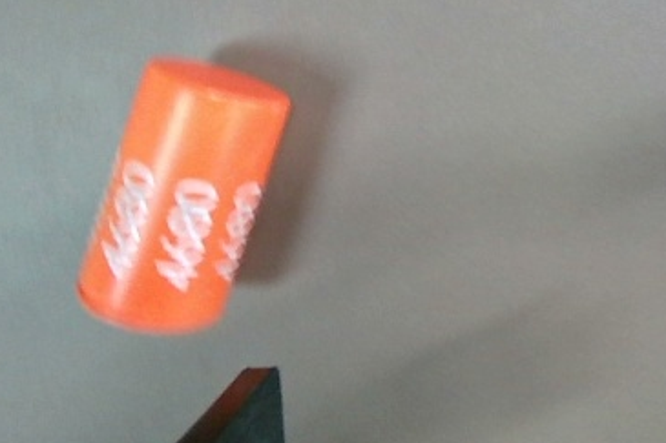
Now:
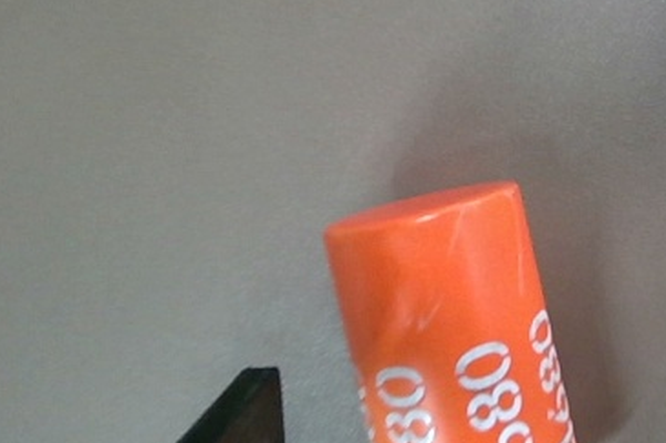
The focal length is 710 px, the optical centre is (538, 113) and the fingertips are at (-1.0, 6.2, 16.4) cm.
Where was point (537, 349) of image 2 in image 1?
[239, 208]
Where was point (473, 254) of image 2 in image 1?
[232, 130]
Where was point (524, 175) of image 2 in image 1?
[306, 98]
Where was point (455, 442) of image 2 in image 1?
[153, 230]
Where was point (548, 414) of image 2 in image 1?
[223, 249]
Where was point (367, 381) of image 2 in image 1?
[121, 164]
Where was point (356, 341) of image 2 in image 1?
[128, 136]
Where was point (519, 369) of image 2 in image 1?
[218, 212]
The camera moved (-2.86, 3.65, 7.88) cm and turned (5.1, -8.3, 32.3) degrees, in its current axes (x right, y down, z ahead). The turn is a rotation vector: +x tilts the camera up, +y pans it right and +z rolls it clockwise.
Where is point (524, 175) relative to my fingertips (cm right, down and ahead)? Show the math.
Match in image 1: (306, 98)
Lens distortion: small
With the camera's turn undone = (306, 98) rotated by (-5.1, 8.3, -32.3) degrees = (453, 253)
Disparity in y = 253 − 175 = 78 px
Pixels from centre = 253 − 113 = 140 px
Depth = (focal length × move down − pixels from centre × move ahead) ÷ disparity = (710 × 3.65 − 140 × 7.88) ÷ 78 = (2591.5 − 1103.2) ÷ 78 = 1488.3 ÷ 78 = 19.1 cm
Right of the camera = (x − centre x) × depth ÷ focal length = (524 − 538) × 19.1 ÷ 710 = -0.4 cm
Down from the camera = (y − centre y) × depth ÷ focal length = (175 − 113) × 19.1 ÷ 710 = 1.7 cm
Offset = (right, down, depth) − fingertips = (-0.4, 1.7, 19.1) − (-1.0, 6.2, 16.4) = (0.6, -4.5, 2.7) cm
Would closing now pinch that exact spot? no
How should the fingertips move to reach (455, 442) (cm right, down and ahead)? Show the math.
Match in image 1: (153, 230)
Lens distortion: small
With the camera's turn undone = (153, 230) rotated by (-5.1, 8.3, -32.3) degrees = (396, 441)
Disparity in x = 396 − 455 = -59 px
Pixels from centre = 396 − 538 = -142 px
Depth = (focal length × move right − pixels from centre × move ahead) ÷ disparity = (710 × (-2.86) − (-142) × 7.88) ÷ (-59) = (-2030.6 − (-1118.96)) ÷ (-59) = -911.64 ÷ (-59) = 15.5 cm
Right of the camera = (x − centre x) × depth ÷ focal length = (455 − 538) × 15.5 ÷ 710 = -1.8 cm
Down from the camera = (y − centre y) × depth ÷ focal length = (442 − 113) × 15.5 ÷ 710 = 7.2 cm
Offset = (right, down, depth) − fingertips = (-1.8, 7.2, 15.5) − (-1.0, 6.2, 16.4) = (-0.8, 1.0, -0.9) cm
Would closing now pinch that exact spot? yes
